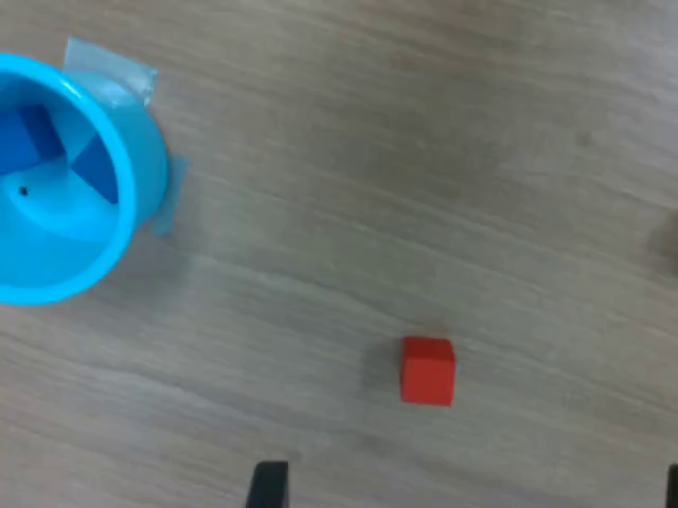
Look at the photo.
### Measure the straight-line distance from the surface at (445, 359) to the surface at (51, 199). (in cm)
20.9 cm

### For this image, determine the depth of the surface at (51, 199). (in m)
0.322 m

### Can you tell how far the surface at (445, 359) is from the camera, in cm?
31.8 cm

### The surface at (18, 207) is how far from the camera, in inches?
12.7 in

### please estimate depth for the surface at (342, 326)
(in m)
0.343 m

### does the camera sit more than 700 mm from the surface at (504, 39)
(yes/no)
no

